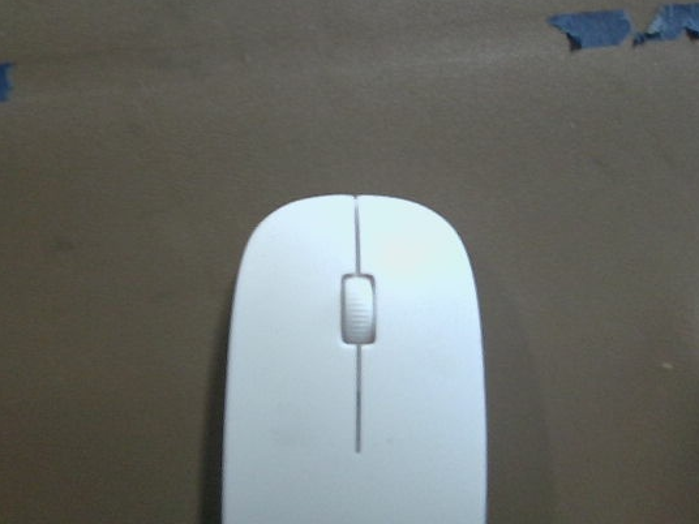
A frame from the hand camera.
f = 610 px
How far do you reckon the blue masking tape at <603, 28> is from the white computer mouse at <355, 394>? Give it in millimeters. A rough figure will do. 117 mm
